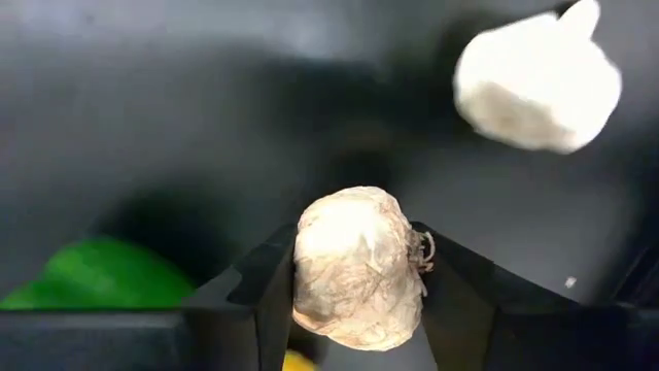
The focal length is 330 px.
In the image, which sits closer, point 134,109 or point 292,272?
point 292,272

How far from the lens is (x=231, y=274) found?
70mm

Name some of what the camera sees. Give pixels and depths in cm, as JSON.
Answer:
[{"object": "papery garlic bulb", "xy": [358, 265], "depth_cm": 7.9}]

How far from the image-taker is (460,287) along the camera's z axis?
0.072 metres

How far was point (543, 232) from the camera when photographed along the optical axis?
12.5 centimetres

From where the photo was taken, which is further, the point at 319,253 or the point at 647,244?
the point at 647,244

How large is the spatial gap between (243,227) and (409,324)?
8.8 cm

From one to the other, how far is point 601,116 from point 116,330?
4.02 inches

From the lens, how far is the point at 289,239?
0.090 m

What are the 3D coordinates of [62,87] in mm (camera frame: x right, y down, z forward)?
(-102, -36, 127)

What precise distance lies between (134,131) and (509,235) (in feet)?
0.499

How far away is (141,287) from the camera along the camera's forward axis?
121 millimetres

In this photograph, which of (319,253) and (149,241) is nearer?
(319,253)

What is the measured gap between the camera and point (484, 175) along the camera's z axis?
0.117 meters

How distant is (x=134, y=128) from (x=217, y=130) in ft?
0.117

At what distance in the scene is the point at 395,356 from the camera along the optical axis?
0.174m

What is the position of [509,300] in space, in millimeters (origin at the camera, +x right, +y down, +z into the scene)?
(33, 22, 61)

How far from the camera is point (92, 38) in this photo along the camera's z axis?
0.115 metres
